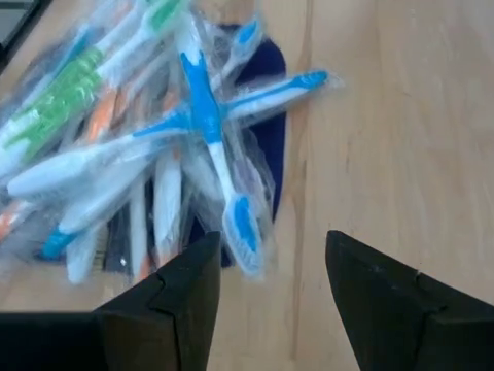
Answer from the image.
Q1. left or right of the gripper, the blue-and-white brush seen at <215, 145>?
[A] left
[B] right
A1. [A]

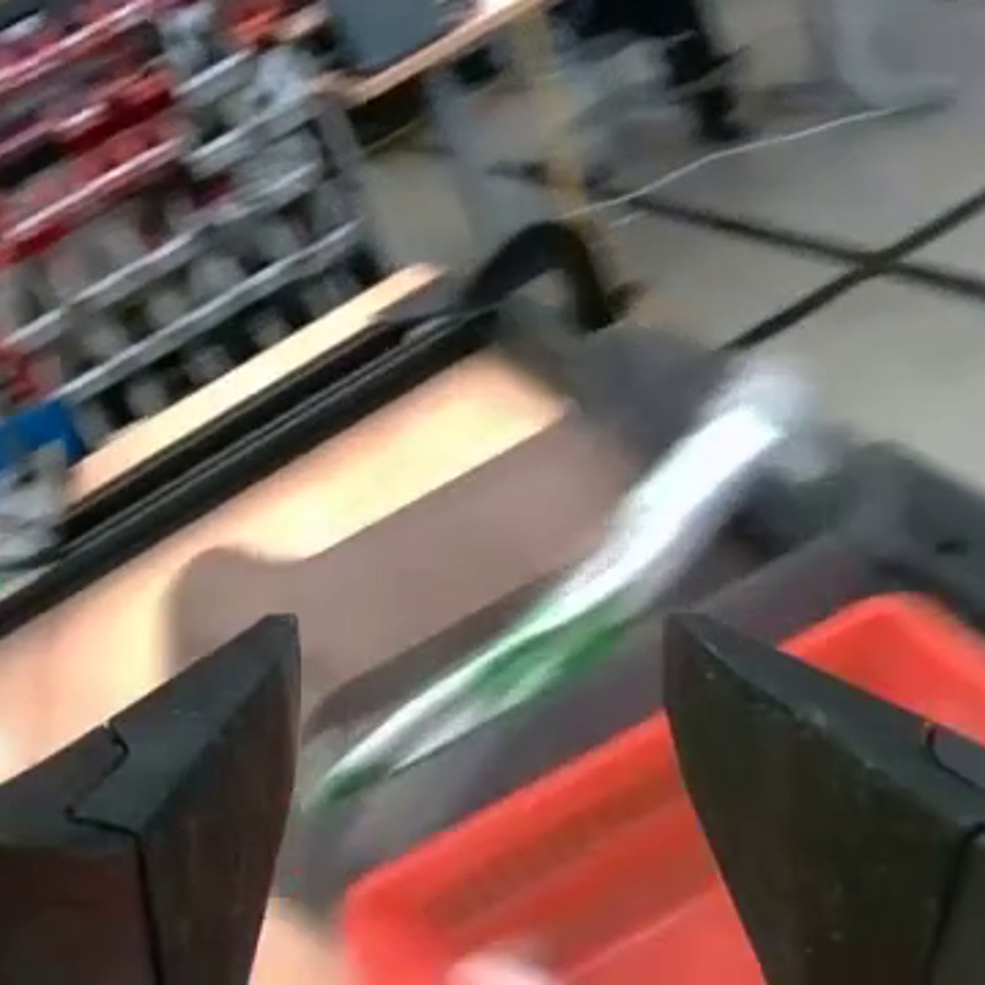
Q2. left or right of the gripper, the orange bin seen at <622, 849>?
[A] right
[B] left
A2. [A]

